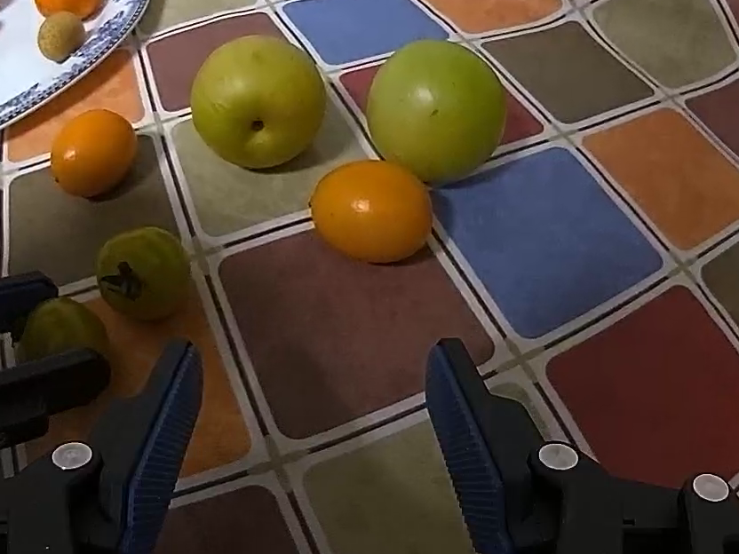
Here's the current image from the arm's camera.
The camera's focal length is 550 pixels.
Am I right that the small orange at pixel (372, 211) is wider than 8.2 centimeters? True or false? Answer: False.
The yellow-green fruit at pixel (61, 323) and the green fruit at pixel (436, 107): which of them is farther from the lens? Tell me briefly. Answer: the green fruit
